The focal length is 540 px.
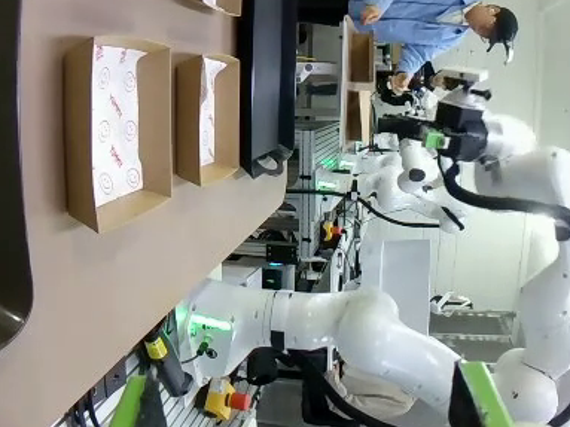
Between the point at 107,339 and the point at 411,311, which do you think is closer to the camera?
the point at 107,339

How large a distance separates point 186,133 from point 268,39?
33.7 cm

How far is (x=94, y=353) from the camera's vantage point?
1.425 feet

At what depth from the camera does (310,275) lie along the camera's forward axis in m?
2.768

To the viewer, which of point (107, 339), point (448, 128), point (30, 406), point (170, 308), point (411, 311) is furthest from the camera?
point (411, 311)

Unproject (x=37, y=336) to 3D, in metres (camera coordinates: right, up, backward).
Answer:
(-0.180, -0.089, -0.358)

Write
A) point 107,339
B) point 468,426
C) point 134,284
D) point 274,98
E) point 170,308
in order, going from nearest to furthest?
point 468,426
point 107,339
point 134,284
point 170,308
point 274,98

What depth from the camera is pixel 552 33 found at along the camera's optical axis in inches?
156.38

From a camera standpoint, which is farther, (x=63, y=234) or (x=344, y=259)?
(x=344, y=259)

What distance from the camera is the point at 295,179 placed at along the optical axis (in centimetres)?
239.3

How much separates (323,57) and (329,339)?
178.1 centimetres

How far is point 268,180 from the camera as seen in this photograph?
3.397ft

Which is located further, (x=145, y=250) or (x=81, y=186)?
(x=145, y=250)

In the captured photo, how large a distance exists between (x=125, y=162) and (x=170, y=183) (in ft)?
0.167

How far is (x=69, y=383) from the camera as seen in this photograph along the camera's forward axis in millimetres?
393

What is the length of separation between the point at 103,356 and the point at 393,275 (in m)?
2.329

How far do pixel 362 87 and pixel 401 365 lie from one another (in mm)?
1643

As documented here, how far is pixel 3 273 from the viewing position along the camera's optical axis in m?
0.301

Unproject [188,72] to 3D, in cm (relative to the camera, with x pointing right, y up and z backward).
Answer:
(-10.4, 14.9, -55.4)

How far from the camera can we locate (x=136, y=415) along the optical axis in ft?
0.359

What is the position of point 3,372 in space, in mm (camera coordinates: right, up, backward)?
(-189, -106, -317)

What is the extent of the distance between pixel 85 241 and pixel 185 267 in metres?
0.223

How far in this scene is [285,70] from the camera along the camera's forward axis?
962mm
